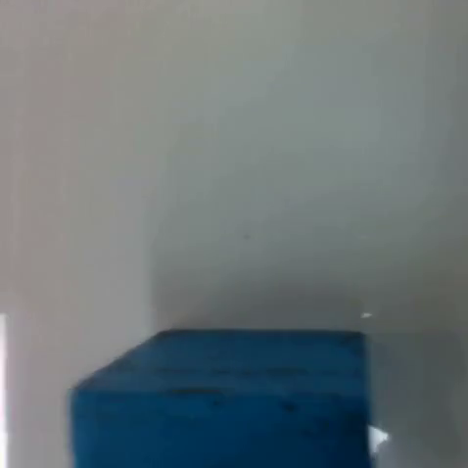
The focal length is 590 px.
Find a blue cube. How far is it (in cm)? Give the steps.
Position in the image: (226, 401)
Opposite edges: (70, 398), (368, 398)
Size in the image = 368 - 70 = 298 px
Physical size ~ 4.9 cm
Depth = focal length * physical size / size in the image = 590 * 4.9 / 298 = 9.7 cm
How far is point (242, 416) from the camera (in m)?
0.098
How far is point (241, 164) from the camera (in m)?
0.144
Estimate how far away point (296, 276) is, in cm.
14.4
